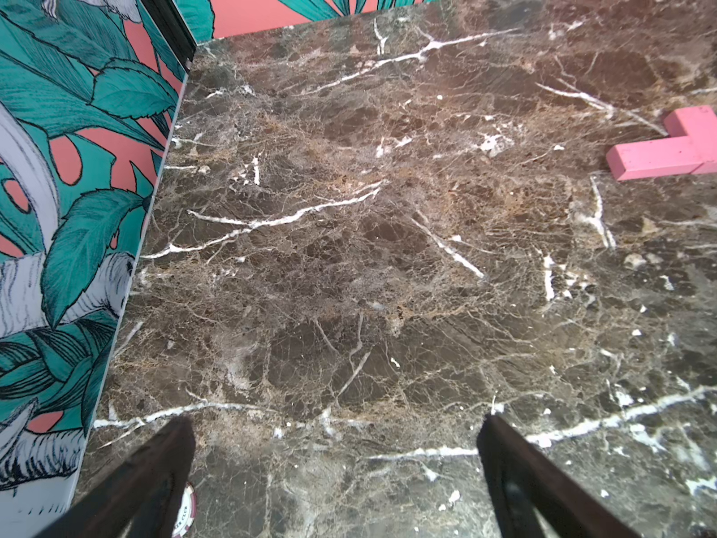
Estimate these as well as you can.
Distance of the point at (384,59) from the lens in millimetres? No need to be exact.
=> 394mm.
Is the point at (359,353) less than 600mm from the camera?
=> Yes.
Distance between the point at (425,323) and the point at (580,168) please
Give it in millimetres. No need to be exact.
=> 214mm.
